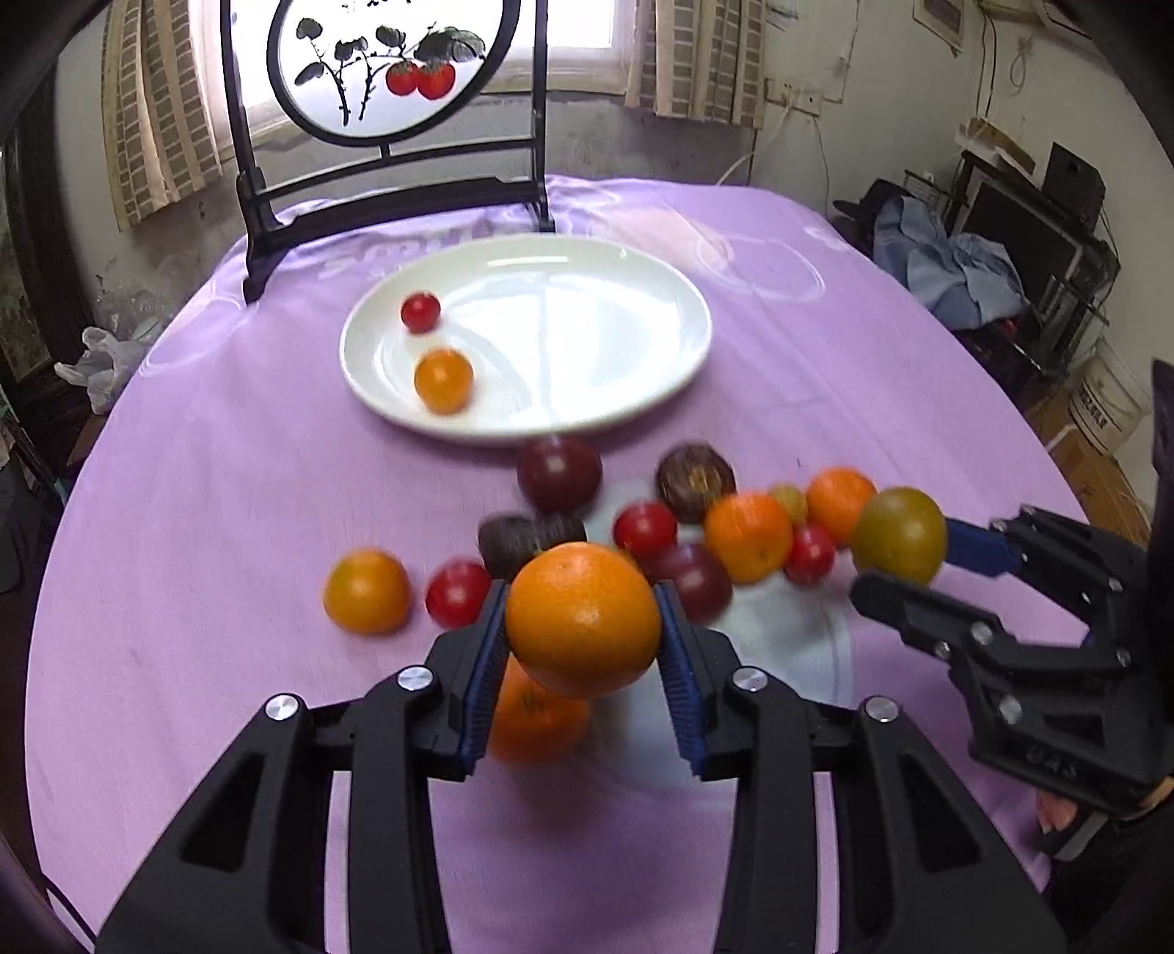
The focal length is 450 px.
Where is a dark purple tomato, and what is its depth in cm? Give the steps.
Position in the image: (560, 472)
Edge pixels: (517, 474), (602, 474)
Apparent size = 602 - 517 = 85 px
True size ~ 3.9 cm
Distance from the camera = focal length * true size / apparent size = 450 * 3.9 / 85 = 20.6 cm
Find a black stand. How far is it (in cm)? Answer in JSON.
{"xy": [271, 236], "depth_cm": 38.7}
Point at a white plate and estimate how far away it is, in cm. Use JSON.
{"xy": [577, 332], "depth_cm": 31.5}
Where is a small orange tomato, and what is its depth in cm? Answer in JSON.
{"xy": [442, 382], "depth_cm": 23.9}
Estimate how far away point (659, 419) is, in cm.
27.1
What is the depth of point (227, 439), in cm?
24.3
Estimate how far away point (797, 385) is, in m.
0.303
